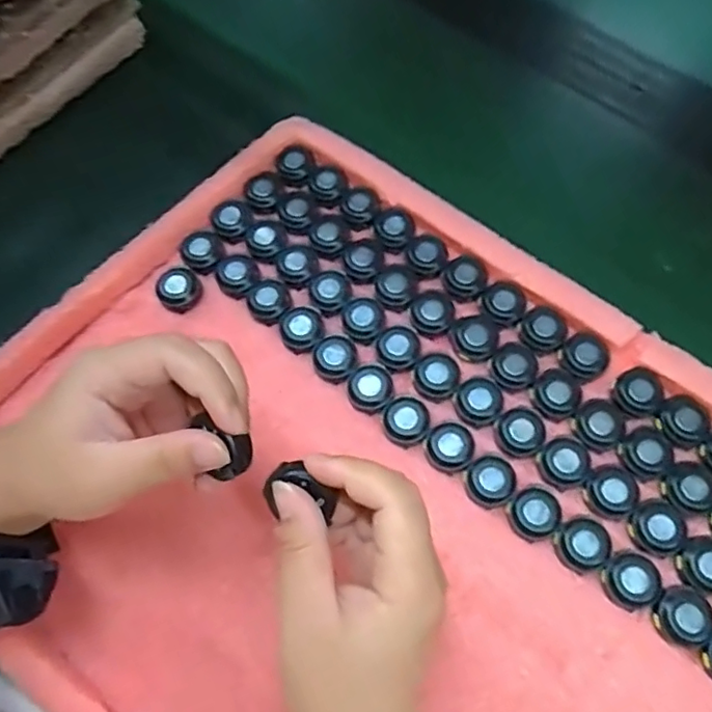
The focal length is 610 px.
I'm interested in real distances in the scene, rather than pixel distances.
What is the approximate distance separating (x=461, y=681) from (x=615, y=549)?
0.112 m

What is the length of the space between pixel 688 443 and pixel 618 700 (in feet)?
0.487

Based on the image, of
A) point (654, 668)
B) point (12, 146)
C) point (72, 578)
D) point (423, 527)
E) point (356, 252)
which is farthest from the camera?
point (12, 146)

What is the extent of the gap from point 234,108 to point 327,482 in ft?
1.344

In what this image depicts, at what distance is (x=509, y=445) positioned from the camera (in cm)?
35.6

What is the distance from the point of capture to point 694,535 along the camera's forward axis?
335mm

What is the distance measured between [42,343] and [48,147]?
0.200 metres

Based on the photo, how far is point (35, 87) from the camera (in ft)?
1.635

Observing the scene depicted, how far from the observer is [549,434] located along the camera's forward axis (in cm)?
36.4

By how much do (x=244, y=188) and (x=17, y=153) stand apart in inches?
7.96

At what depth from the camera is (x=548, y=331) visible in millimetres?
380

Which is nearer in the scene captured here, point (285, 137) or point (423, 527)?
point (423, 527)

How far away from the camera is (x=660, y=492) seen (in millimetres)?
344

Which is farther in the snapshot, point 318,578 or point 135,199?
point 135,199

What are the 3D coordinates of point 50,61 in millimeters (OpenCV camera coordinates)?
(-236, -227, 494)

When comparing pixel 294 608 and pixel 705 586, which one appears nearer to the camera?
pixel 294 608

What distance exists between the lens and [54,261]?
521 mm

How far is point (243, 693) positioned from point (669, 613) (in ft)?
0.754

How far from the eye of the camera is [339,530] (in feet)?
0.917

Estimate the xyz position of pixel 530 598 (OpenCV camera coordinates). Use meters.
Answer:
(0.097, 0.134, 0.330)

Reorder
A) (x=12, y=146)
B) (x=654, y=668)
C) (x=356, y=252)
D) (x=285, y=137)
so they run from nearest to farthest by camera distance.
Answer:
(x=654, y=668) → (x=356, y=252) → (x=285, y=137) → (x=12, y=146)

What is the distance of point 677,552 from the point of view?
0.327 m

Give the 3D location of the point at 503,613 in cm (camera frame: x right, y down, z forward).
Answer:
(8.2, 14.2, 32.7)
